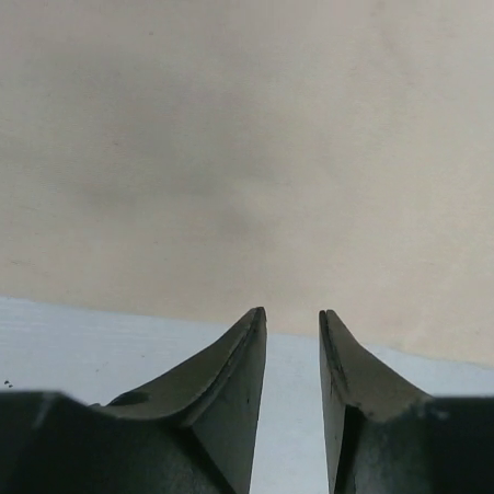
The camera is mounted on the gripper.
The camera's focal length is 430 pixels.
how far till the fingertips are even with the cloth at x=432, y=170
Measure in mm. Roughly is fine.
Answer: About 102 millimetres.
Must the end effector translate rightward to align with the cloth at x=432, y=170? True or false?
Answer: True.
